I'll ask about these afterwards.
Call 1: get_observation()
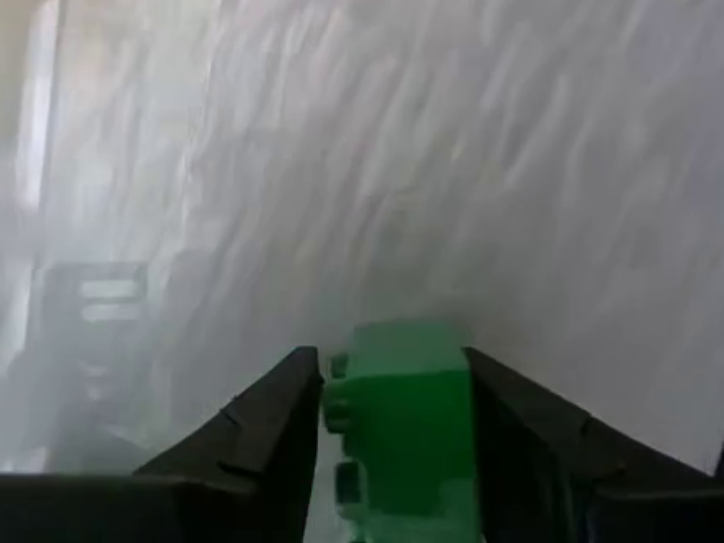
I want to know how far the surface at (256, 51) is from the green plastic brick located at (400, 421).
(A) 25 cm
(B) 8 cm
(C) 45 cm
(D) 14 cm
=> B
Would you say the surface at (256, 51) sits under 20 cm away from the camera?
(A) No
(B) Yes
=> B
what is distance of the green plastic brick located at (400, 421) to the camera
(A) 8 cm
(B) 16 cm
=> A
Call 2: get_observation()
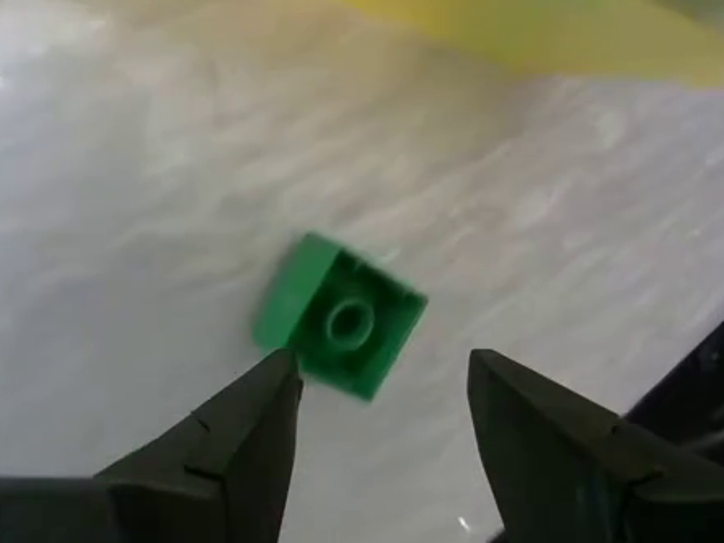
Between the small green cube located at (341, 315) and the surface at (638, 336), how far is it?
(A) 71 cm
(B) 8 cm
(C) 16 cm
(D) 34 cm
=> C
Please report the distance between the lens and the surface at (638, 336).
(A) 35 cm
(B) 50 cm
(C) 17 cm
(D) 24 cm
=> D
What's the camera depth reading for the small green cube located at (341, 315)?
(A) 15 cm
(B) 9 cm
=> A
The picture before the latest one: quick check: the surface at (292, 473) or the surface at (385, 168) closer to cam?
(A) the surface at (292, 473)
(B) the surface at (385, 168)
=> A
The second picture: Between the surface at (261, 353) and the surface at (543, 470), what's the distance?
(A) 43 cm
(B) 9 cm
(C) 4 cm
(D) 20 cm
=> B
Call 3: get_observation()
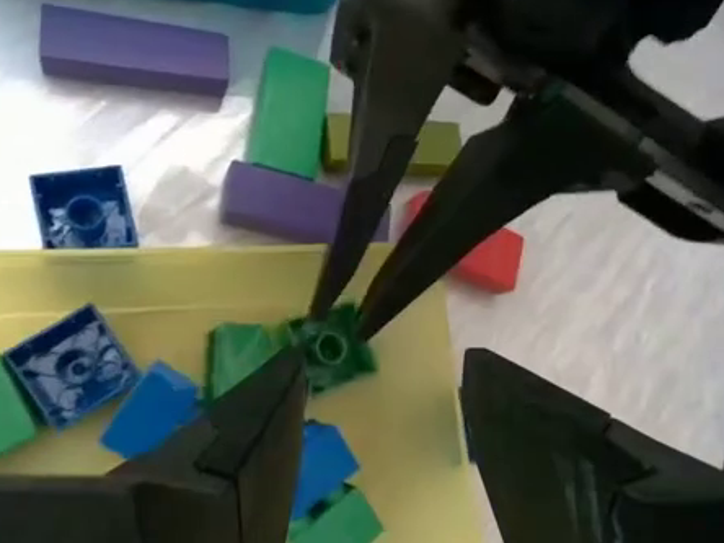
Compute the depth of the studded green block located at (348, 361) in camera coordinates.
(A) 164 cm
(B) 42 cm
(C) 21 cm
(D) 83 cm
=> C
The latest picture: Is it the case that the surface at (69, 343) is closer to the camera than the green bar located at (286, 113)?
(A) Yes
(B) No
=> A
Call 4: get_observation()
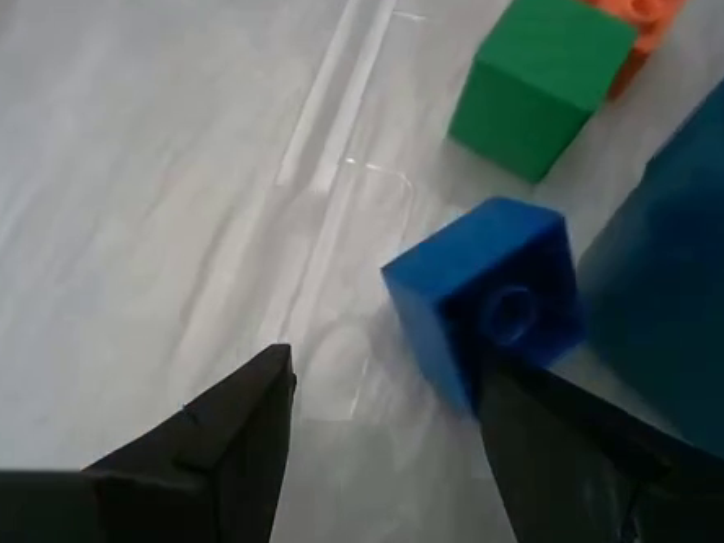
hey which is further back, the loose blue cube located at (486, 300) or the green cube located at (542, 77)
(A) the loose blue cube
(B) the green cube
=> B
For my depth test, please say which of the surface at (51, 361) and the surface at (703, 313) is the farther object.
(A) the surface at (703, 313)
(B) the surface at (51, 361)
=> B
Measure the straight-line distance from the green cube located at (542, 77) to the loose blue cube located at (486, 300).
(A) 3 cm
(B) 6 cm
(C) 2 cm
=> B
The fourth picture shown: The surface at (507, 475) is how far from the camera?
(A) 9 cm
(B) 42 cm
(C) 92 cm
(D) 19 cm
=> A
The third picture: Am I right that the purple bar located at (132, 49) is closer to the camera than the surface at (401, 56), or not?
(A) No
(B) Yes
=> A
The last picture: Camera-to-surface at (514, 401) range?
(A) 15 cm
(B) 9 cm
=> B
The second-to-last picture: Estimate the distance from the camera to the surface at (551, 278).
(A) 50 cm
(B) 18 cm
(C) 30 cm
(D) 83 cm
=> C
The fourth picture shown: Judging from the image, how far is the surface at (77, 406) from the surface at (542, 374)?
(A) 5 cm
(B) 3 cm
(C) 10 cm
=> C
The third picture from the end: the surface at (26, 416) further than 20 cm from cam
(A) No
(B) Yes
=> A
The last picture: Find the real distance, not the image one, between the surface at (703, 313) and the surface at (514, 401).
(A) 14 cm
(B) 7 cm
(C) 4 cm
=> C
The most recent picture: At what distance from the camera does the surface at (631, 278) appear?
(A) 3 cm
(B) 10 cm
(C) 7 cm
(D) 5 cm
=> B
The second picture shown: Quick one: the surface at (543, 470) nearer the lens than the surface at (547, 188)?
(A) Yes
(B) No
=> A
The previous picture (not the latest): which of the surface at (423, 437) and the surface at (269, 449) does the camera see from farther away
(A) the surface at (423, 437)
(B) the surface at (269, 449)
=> A
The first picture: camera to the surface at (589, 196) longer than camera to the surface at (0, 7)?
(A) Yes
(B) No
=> A
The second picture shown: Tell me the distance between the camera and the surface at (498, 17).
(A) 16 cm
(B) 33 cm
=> A
